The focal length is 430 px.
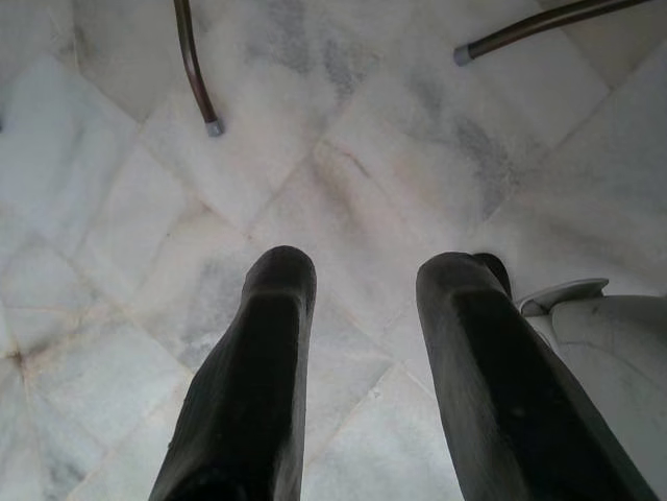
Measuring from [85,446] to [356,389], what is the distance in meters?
0.47

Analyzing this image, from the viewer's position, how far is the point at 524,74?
567mm

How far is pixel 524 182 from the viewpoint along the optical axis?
570mm

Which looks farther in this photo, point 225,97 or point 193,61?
point 225,97

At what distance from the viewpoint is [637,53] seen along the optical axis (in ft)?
1.78

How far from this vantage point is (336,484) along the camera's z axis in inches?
24.48

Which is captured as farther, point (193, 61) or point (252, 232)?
point (252, 232)

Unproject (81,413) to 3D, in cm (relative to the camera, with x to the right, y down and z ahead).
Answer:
(-42.4, 27.2, 70.2)

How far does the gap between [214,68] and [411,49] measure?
0.29m

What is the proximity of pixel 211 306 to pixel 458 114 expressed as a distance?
1.500ft

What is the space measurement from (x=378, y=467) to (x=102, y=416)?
0.45m

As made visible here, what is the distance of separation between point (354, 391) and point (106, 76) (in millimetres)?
631

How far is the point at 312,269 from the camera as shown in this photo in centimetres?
9.8

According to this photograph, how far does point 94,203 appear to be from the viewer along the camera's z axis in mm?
692

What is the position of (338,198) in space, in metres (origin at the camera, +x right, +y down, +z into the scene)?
(0.001, -0.073, 0.617)

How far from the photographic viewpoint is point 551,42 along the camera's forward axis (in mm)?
559

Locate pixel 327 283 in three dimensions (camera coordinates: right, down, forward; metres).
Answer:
(-0.014, 0.049, 0.621)

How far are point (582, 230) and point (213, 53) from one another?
22.98 inches

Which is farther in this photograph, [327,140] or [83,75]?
[83,75]

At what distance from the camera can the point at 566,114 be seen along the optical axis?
22.04 inches

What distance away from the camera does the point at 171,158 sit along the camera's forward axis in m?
0.66
